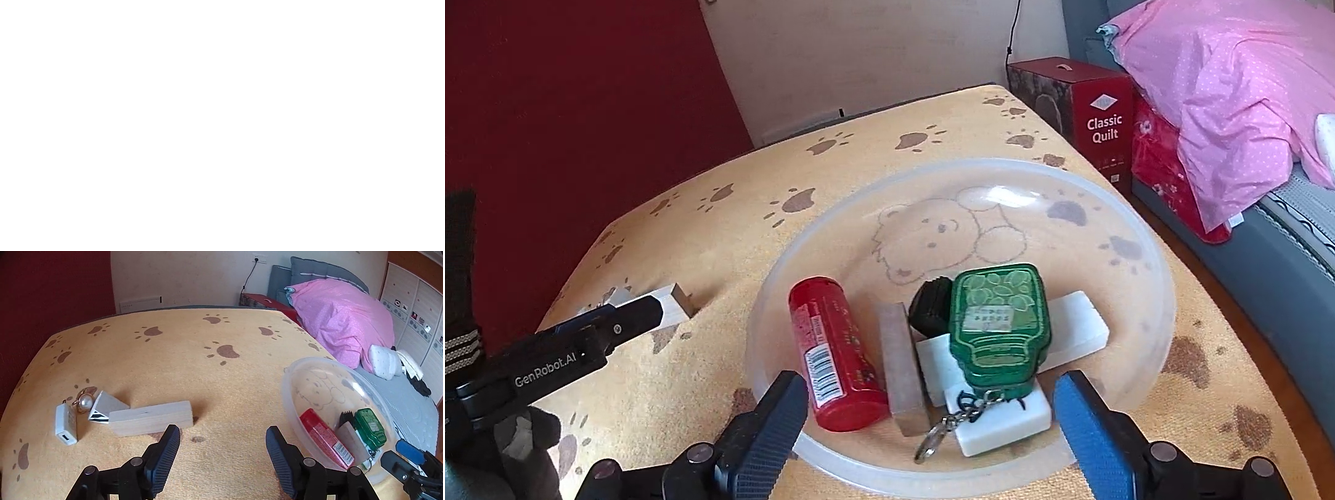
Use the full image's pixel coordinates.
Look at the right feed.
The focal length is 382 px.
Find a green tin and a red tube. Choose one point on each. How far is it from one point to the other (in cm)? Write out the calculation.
Green tin: at (1000, 323), depth ≈ 15.4 cm
Red tube: at (837, 353), depth ≈ 17.2 cm
Gap across the image ≈ 7.4 cm
Depth gap = 17.2 - 15.4 = 1.8 cm
Straight-line distance = sqrt(gap across the image^2 + depth gap^2) = sqrt(7.4^2 + 1.8^2) = 7.6 cm
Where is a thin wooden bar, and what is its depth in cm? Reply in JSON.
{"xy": [902, 372], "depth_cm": 15.8}
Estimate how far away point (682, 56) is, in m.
0.979
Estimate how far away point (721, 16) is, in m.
1.180
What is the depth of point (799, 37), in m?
1.326
